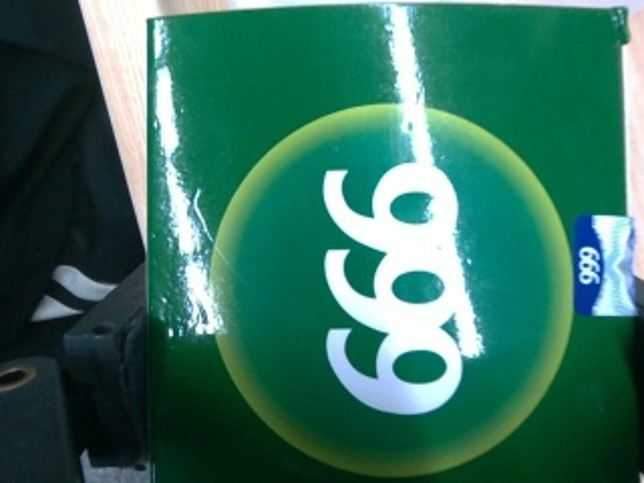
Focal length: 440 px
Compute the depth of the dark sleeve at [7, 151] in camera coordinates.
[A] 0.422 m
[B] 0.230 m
[B] 0.230 m
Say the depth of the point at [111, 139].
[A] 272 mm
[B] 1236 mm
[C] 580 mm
[A] 272 mm
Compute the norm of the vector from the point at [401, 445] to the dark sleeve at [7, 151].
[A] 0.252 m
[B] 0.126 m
[A] 0.252 m
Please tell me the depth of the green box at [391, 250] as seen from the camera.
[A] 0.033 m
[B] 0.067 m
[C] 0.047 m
[B] 0.067 m
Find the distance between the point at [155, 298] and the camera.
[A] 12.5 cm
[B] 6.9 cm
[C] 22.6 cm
[B] 6.9 cm
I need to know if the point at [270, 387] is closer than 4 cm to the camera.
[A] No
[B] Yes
[A] No
